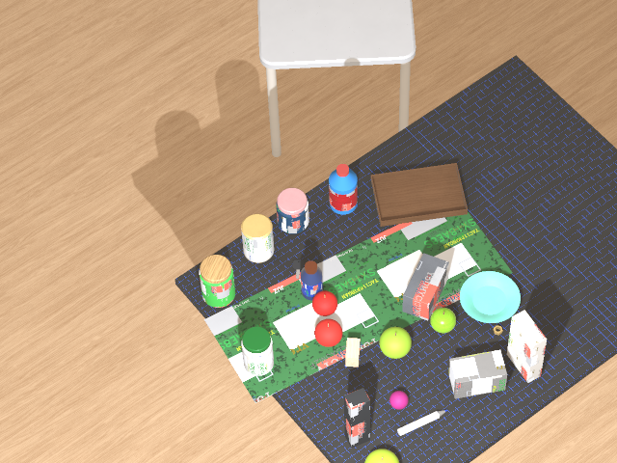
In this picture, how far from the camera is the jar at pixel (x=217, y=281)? approx. 430 cm
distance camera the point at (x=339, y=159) approx. 558 cm
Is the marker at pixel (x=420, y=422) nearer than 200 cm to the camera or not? no
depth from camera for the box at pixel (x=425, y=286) approx. 433 cm
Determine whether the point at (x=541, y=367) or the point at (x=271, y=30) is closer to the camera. the point at (x=541, y=367)
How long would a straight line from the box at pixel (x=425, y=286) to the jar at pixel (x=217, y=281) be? approx. 48 cm
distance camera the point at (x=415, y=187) approx. 457 cm
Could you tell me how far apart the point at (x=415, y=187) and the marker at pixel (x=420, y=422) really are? approx. 65 cm
